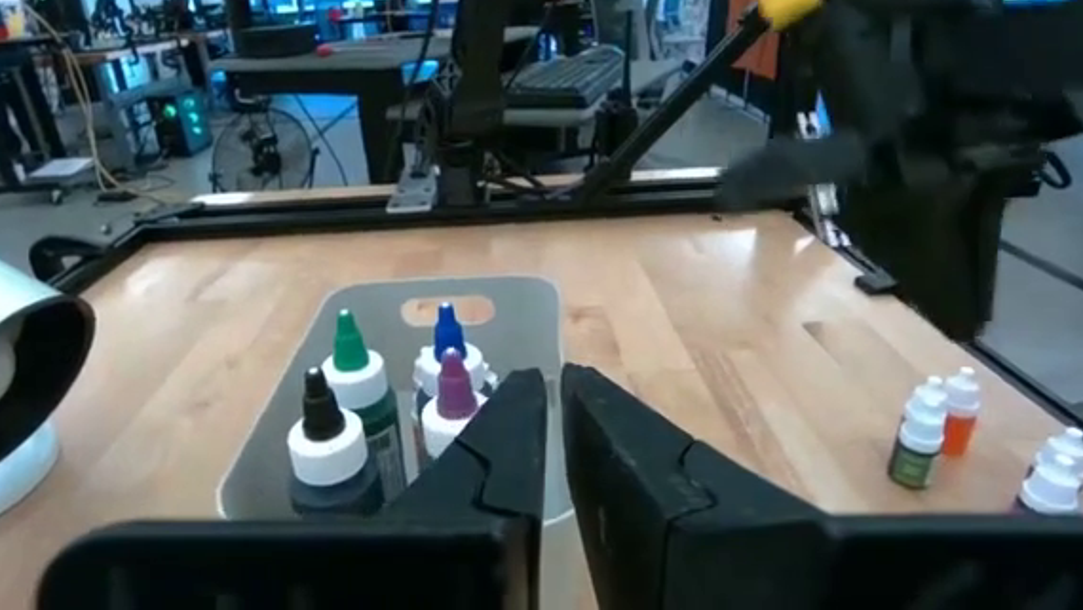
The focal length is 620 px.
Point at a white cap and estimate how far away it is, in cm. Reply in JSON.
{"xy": [325, 460], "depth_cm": 22.1}
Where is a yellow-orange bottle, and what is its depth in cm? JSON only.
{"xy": [964, 403], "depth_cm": 32.0}
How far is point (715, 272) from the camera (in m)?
0.56
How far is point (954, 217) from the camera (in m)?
0.25
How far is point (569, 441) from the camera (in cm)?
9.5
